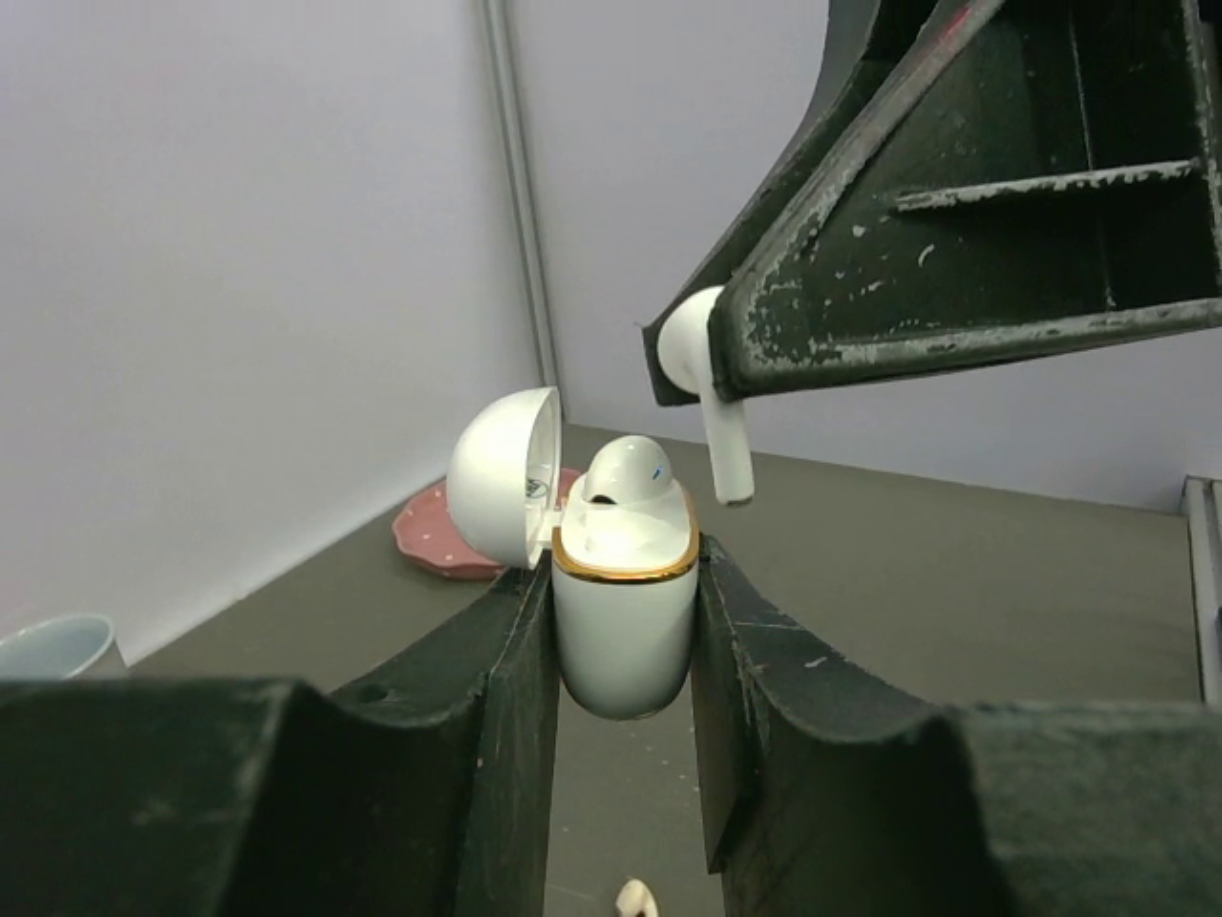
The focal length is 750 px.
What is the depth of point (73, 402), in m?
0.563
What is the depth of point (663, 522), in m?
0.113
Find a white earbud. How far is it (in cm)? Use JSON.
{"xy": [684, 358], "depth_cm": 10.9}
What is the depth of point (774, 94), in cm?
73.2
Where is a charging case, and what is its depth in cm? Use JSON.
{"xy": [625, 558], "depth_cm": 10.6}
